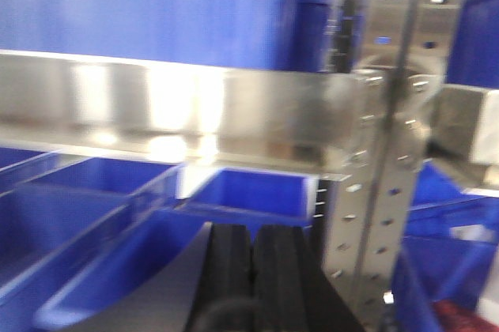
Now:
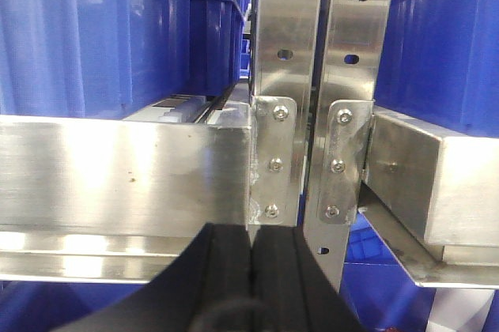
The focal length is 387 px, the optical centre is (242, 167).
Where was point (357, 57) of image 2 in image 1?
[433, 43]
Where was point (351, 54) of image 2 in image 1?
[429, 41]
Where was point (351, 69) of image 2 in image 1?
[428, 52]
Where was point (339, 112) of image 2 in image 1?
[415, 84]
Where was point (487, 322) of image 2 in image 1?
out of view
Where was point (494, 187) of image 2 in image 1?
out of view
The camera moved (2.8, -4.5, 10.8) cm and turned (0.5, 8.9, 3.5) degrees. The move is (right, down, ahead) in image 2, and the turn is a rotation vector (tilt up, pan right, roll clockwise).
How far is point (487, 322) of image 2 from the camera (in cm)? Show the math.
In image 1: out of view, so can't triangulate
Depth ~ 85.6 cm
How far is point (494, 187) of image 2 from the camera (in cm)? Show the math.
In image 1: out of view, so can't triangulate
Depth ~ 24.0 cm
